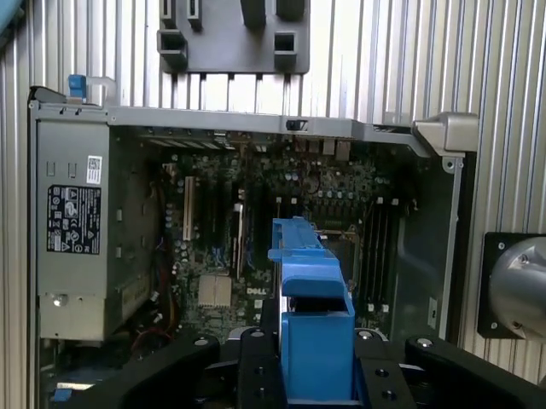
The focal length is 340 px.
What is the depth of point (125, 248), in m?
0.356
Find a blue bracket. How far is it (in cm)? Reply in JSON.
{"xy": [317, 334], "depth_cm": 9.7}
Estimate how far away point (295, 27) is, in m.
0.459
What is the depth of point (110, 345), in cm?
40.1
